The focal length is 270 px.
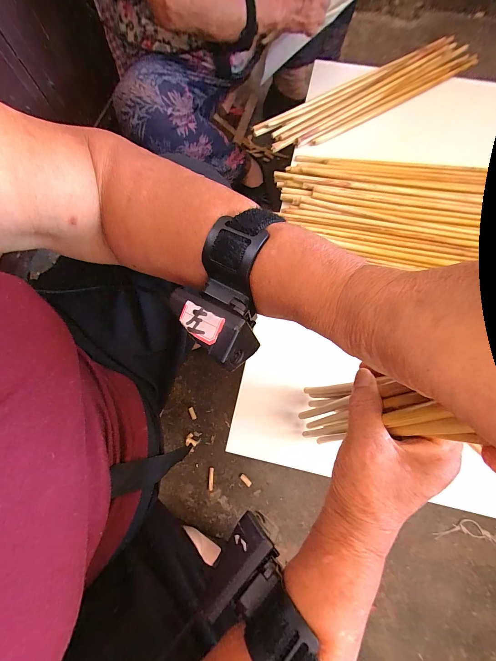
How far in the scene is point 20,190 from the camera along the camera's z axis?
6.11 inches

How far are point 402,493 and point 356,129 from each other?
699 mm

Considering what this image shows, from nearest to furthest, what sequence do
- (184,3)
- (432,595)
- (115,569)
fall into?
(115,569) → (184,3) → (432,595)

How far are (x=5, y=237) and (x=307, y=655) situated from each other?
12.16 inches

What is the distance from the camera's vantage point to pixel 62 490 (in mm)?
180

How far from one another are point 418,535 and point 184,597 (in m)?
0.52

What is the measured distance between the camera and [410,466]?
167 mm

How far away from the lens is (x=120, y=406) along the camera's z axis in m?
0.30

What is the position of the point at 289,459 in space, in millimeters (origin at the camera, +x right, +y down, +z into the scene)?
(65, 203, 422)

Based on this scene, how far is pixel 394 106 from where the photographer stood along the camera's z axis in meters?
0.61

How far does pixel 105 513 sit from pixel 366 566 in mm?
206

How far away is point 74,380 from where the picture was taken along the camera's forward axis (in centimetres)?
21.6

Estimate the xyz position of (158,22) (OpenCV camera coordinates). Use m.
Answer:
(-0.158, -0.543, 0.474)

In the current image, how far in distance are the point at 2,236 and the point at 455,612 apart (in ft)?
2.91

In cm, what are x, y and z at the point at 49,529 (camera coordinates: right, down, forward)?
(-12.3, 12.4, 16.6)

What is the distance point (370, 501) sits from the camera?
170mm

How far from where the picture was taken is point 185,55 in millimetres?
522

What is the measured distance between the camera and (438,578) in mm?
530

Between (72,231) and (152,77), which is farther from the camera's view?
(152,77)

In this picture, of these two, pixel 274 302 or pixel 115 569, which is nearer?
pixel 274 302

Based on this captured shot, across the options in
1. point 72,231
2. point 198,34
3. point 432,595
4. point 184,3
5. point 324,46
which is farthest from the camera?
point 324,46

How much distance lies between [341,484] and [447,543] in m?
0.60

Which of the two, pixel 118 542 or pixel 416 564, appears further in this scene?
pixel 416 564
